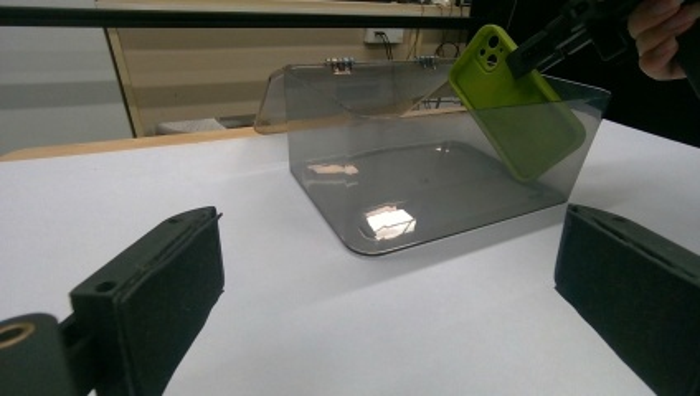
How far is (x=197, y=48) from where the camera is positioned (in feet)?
4.11

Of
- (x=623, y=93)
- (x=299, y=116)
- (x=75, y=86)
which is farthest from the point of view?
(x=75, y=86)

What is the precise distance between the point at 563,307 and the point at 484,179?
95mm

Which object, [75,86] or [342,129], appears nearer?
[342,129]

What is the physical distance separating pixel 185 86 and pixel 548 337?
139.9 centimetres

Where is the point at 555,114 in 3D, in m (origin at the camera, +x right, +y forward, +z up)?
(0.147, 0.255, 0.060)

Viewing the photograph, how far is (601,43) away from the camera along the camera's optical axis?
0.904 feet

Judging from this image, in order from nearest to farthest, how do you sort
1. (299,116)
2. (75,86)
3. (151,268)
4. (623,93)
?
(151,268), (299,116), (623,93), (75,86)

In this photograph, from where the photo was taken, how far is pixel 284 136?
43.8 centimetres

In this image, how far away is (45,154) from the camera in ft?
1.34

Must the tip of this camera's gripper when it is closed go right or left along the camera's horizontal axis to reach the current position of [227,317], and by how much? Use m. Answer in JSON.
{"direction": "left", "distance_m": 0.077}

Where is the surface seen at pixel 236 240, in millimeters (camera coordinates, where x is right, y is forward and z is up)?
(-81, 256, -30)

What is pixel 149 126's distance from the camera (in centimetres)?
131.3

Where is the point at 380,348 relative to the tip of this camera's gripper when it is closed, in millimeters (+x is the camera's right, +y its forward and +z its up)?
(6, 69, -69)

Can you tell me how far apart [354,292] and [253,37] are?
131.9 cm

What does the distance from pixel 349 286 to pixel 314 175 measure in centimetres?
9.9

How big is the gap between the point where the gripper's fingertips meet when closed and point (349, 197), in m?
0.12

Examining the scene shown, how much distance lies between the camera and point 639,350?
0.07 meters

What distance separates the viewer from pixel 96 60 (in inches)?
44.39

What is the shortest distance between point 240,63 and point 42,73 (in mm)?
596

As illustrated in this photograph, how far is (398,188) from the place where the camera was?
0.734 feet

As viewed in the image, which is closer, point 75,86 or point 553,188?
point 553,188

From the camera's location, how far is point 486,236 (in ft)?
0.90

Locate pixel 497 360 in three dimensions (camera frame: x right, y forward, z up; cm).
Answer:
(7.4, 18.0, -8.2)

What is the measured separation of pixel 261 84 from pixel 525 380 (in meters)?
1.42

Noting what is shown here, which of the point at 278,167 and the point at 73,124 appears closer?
the point at 278,167

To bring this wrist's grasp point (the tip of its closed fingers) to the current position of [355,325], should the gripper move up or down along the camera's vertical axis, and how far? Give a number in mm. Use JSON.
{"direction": "down", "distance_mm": 62}
